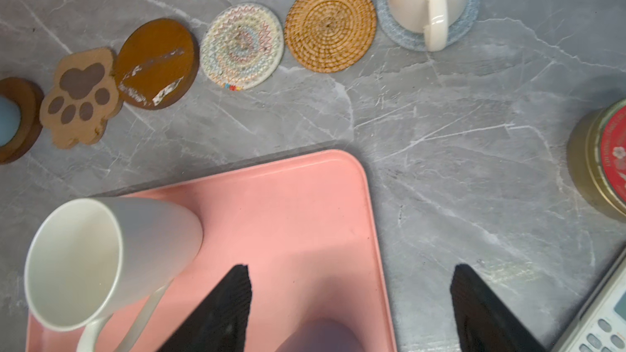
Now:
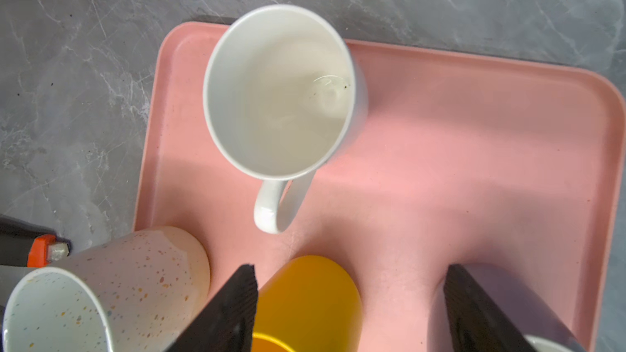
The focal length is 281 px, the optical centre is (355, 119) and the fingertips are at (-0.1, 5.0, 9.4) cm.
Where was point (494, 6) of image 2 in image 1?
[275, 123]
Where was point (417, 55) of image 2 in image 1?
[231, 176]
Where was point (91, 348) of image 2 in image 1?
out of view
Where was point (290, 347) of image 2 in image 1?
out of view
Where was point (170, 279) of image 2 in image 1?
out of view
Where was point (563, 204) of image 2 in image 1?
[354, 247]
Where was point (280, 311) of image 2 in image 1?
out of view
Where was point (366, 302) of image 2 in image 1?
out of view
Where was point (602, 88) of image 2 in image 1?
[347, 157]
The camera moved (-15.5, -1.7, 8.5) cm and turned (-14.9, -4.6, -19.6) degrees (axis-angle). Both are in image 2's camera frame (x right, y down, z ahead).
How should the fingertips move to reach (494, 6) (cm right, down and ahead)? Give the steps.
Same point in image 1: (275, 123)
Lens distortion: small
With the camera's turn undone = (275, 123) rotated by (14.9, 4.6, 19.6) degrees = (312, 26)
Shift in x = 312 − 494 = -182 px
Pixels from centre = 312 − 355 = -43 px
Depth = (focal length × move right − pixels from centre × move ahead) / shift = (281 × (-15.5) − (-43) × 8.5) / (-182) = (-4355.5 − (-365.5)) / (-182) = -3990 / (-182) = 21.9 cm
Right of the camera ≈ 10.9 cm
Down from the camera ≈ -8.3 cm
Offset = (right, down, depth) − fingertips = (10.9, -8.3, 21.9) − (-0.1, 5.0, 9.4) = (11.0, -13.3, 12.5) cm
Between the fingers? no
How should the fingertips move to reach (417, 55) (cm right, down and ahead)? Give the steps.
Same point in image 1: (231, 176)
Lens distortion: small
With the camera's turn undone = (231, 176) rotated by (14.9, 4.6, 19.6) degrees = (258, 63)
Shift in x = 258 − 417 = -159 px
Pixels from centre = 258 − 355 = -97 px
Depth = (focal length × move right − pixels from centre × move ahead) / shift = (281 × (-15.5) − (-97) × 8.5) / (-159) = (-4355.5 − (-824.5)) / (-159) = -3531 / (-159) = 22.2 cm
Right of the camera ≈ 4.9 cm
Down from the camera ≈ -4.8 cm
Offset = (right, down, depth) − fingertips = (4.9, -4.8, 22.2) − (-0.1, 5.0, 9.4) = (5.0, -9.8, 12.8) cm
Between the fingers? no
